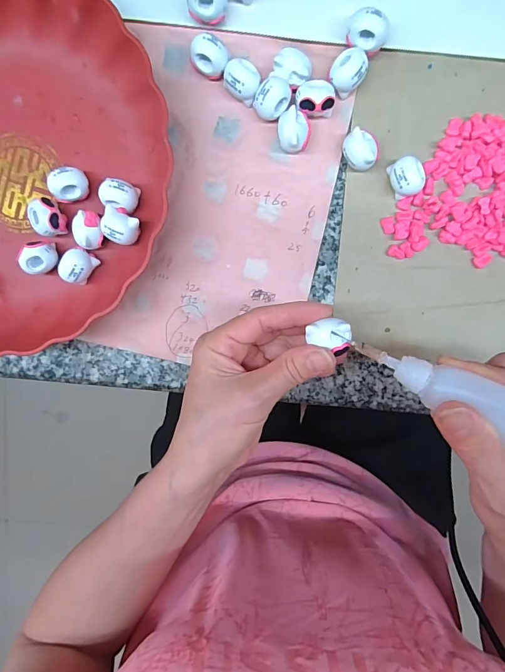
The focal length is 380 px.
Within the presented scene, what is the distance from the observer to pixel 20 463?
109.1cm

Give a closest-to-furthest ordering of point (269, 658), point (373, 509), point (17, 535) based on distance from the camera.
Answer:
point (269, 658)
point (373, 509)
point (17, 535)

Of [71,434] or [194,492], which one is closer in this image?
[194,492]

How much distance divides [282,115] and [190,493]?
25.5 cm

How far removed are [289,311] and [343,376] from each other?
0.096 metres

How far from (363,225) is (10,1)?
0.931ft

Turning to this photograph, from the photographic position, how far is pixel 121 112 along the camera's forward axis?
27.5 centimetres

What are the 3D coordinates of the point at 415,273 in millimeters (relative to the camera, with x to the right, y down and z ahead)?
(121, -46, 283)

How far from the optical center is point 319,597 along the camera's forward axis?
0.228 m

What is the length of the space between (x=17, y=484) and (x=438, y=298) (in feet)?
4.049

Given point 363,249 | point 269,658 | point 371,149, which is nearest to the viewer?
point 269,658

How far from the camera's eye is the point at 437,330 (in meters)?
0.286

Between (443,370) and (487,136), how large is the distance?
183 mm

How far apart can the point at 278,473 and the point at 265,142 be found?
283 millimetres

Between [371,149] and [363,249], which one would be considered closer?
[371,149]

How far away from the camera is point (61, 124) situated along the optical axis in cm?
28.0

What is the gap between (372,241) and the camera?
0.925 feet

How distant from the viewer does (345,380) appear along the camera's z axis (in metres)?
0.294

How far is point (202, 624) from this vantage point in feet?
0.658

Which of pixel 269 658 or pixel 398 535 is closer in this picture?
pixel 269 658

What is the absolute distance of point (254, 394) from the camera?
8.42 inches

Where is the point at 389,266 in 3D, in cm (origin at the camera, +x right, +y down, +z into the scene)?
(10.1, -5.2, 28.2)

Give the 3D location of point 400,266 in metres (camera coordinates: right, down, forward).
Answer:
(0.109, -0.051, 0.282)
